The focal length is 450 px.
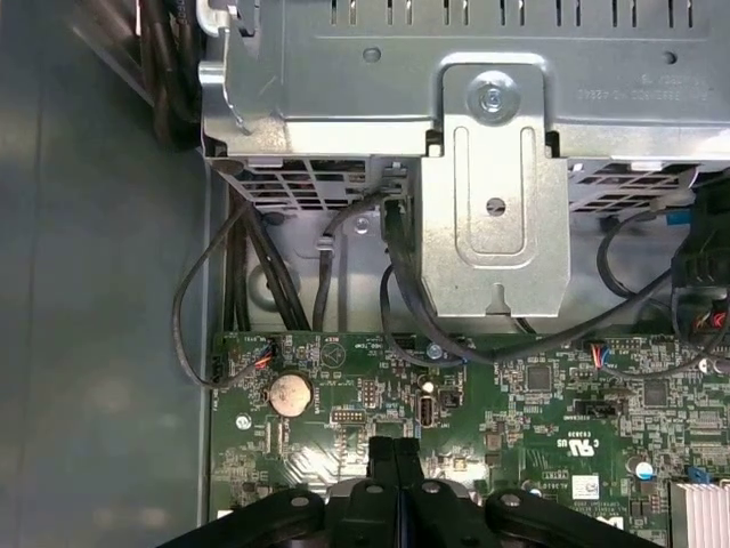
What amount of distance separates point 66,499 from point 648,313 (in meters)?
0.260

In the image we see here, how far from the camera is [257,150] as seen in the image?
5.94 inches

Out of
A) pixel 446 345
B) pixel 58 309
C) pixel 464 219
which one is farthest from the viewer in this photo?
pixel 446 345

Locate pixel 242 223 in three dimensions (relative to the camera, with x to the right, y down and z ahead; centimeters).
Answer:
(-6.4, -3.0, 24.2)

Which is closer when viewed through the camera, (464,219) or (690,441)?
(464,219)

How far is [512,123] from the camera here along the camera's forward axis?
0.488ft

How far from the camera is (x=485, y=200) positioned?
0.482ft

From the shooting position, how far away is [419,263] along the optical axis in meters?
0.150

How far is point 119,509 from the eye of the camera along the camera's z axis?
5.73 inches

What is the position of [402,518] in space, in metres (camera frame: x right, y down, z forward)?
(0.010, 0.060, 0.112)

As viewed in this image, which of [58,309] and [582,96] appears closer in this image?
[58,309]

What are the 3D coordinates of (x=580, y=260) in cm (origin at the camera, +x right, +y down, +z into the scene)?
(11.7, -1.0, 24.1)

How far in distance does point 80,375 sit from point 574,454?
0.215m

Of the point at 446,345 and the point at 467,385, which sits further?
the point at 467,385

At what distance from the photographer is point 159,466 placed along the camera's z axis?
175mm

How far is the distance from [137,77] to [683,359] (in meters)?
0.269

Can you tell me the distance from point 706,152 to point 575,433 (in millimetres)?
139

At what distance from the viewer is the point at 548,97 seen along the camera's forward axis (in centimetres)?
15.0

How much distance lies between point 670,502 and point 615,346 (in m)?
0.080

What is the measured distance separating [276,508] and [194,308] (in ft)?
0.418

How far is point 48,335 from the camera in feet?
0.368

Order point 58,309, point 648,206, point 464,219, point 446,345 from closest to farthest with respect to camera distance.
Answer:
point 58,309
point 464,219
point 446,345
point 648,206

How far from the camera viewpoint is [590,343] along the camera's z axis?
0.211m
